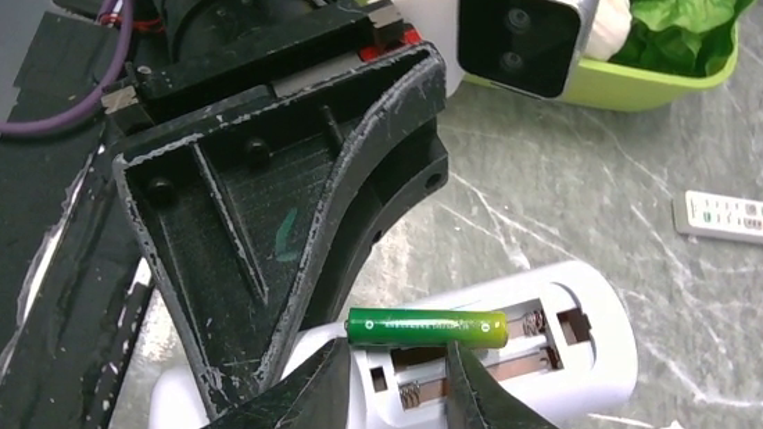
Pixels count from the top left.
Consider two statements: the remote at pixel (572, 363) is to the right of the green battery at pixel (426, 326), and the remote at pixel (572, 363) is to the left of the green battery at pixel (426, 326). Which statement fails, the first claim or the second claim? the second claim
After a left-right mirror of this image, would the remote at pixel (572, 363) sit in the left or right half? left
